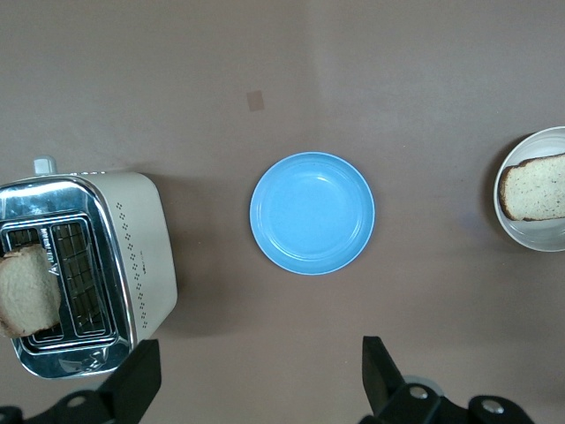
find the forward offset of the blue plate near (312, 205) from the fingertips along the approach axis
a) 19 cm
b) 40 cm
b
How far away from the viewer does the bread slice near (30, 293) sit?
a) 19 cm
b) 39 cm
b
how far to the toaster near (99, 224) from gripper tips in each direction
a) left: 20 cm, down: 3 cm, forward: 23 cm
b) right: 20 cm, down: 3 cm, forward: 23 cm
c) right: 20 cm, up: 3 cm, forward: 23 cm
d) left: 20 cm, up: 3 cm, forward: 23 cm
d
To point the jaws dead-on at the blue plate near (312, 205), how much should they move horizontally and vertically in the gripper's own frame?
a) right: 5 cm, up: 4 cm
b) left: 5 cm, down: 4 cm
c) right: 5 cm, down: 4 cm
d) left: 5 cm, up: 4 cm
a
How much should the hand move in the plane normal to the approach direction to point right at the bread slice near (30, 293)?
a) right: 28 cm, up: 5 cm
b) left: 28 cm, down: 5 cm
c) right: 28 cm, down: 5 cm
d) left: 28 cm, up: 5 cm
b
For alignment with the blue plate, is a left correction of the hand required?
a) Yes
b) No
b
